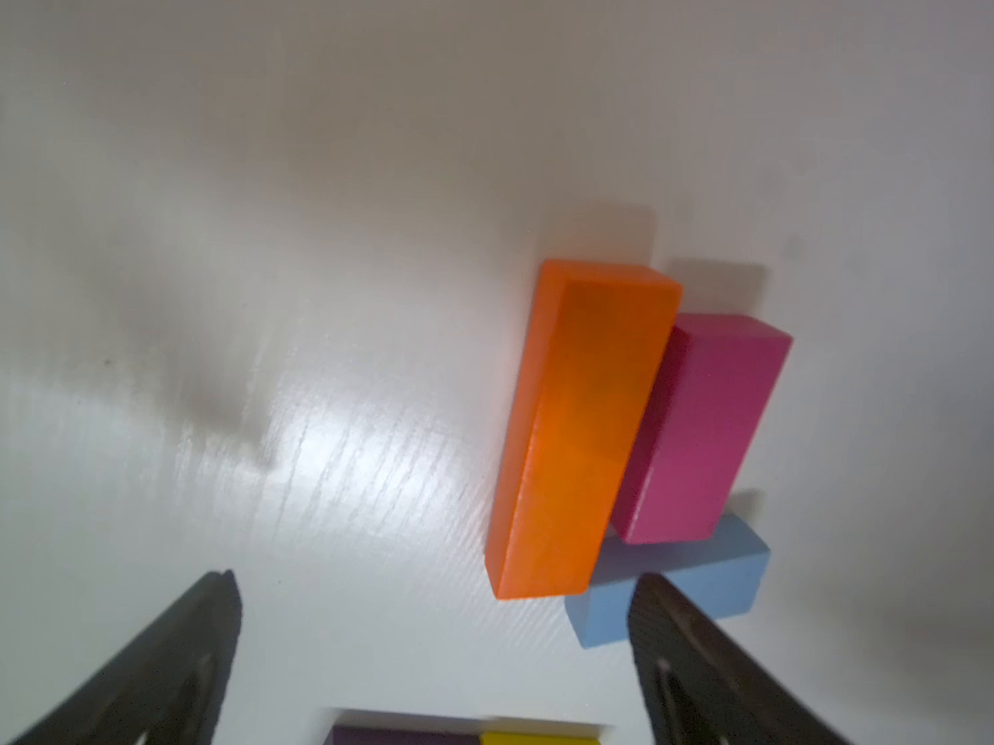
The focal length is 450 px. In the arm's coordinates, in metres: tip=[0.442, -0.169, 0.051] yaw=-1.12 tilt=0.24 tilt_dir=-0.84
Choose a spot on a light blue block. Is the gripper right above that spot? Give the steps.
Light blue block: at (714, 569)
Spot straight below the gripper: (408, 484)
Error right in the image ≈ 0.095 m
Error up in the image ≈ -0.035 m
Image right, in the arm's axes = (cos(yaw), sin(yaw)) = (cos(-1.12), sin(-1.12)) = (0.436, -0.900)
Image up, in the arm's axes = (-sin(yaw), cos(yaw)) = (0.900, 0.436)
Move = error right * image right + error up * image up = 0.095 * (0.436, -0.900) + (-0.035) * (0.900, 0.436) = (0.010, -0.101) m
New position = tip + move = (0.442, -0.169) + (0.010, -0.101) = (0.452, -0.270) m
Length of the move = sqrt(0.010^2 + (-0.101)^2) = 0.101 m
Lined up (within 0.02 m)? 0.101 >= 0.02, so no
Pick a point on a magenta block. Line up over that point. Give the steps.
Magenta block: at (727, 352)
Spot straight below the gripper: (408, 484)
Error right in the image ≈ 0.077 m
Error up in the image ≈ 0.038 m
Image right, in the arm's axes = (cos(yaw), sin(yaw)) = (cos(-1.12), sin(-1.12)) = (0.436, -0.900)
Image up, in the arm's axes = (-sin(yaw), cos(yaw)) = (0.900, 0.436)
Move = error right * image right + error up * image up = 0.077 * (0.436, -0.900) + 0.038 * (0.900, 0.436) = (0.068, -0.053) m
New position = tip + move = (0.442, -0.169) + (0.068, -0.053) = (0.510, -0.222) m
Length of the move = sqrt(0.068^2 + (-0.053)^2) = 0.086 m
Lined up before the move (within 0.02 m)? 0.086 >= 0.02, so no
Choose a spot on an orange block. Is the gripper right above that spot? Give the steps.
Orange block: at (603, 314)
Spot straight below the gripper: (408, 484)
Error right in the image ≈ 0.043 m
Error up in the image ≈ 0.050 m
Image right, in the arm's axes = (cos(yaw), sin(yaw)) = (cos(-1.12), sin(-1.12)) = (0.436, -0.900)
Image up, in the arm's axes = (-sin(yaw), cos(yaw)) = (0.900, 0.436)
Move = error right * image right + error up * image up = 0.043 * (0.436, -0.900) + 0.050 * (0.900, 0.436) = (0.064, -0.017) m
New position = tip + move = (0.442, -0.169) + (0.064, -0.017) = (0.506, -0.186) m
Length of the move = sqrt(0.064^2 + (-0.017)^2) = 0.066 m
Lined up (within 0.02 m)? 0.066 >= 0.02, so no
